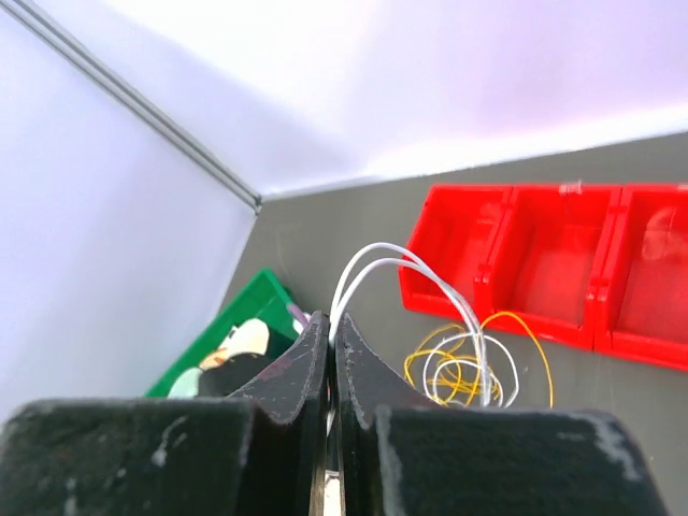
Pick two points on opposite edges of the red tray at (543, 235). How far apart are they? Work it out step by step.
Physical span ≈ 18.3 cm
Edges: (548, 185), (548, 339)
Apparent span = 339 - 185 = 154 px
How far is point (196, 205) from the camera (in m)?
0.946
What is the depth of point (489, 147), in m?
0.695
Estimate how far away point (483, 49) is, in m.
0.550
